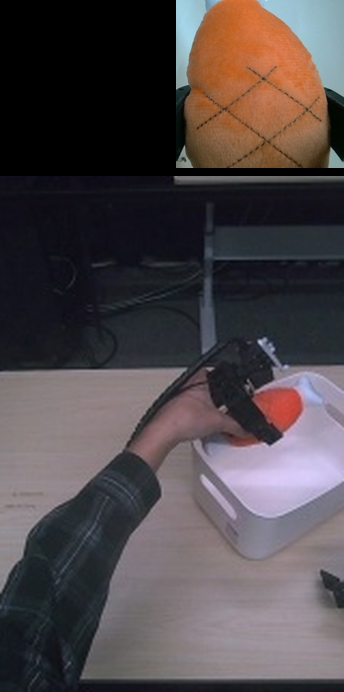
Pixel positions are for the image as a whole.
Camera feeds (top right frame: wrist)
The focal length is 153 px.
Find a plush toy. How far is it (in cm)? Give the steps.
Position in the image: (251, 52)
Edges: (189, 84), (321, 84)
Size in the image = 321 − 189 = 132 px
Actual size ≈ 6.4 cm
Distance = focal length × actual size / size in the image = 153 × 6.4 / 132 = 7.4 cm
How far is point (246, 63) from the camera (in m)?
0.067
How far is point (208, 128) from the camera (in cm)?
6.5
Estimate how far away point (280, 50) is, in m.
0.069
